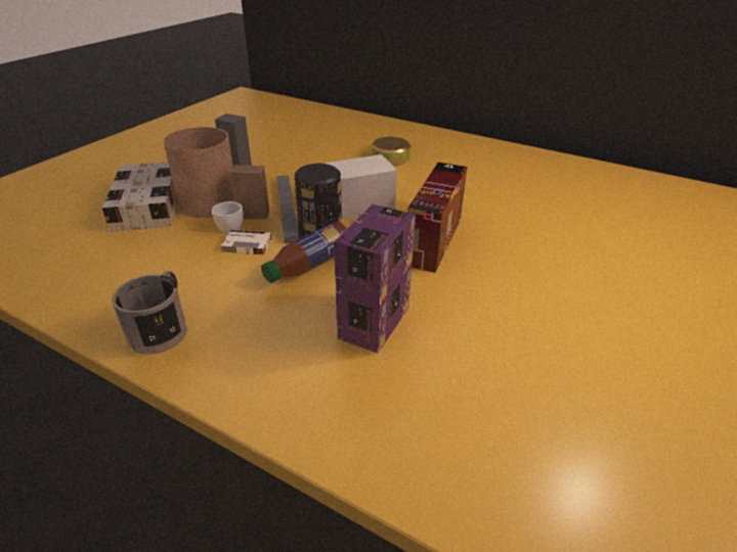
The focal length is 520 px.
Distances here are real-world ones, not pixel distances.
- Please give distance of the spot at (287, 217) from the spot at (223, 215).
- Approx. 10.8 cm.
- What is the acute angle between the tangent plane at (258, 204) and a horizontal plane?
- Approx. 90°.
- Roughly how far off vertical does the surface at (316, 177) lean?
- Approx. 88°.
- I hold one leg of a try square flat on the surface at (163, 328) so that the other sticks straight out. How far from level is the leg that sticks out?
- Approx. 1°.
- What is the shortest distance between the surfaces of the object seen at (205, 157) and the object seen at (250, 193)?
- Approx. 1.7 cm.
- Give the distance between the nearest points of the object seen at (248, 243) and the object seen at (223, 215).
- Approx. 0.6 cm.
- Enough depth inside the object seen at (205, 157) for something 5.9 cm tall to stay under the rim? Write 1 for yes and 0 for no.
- 1
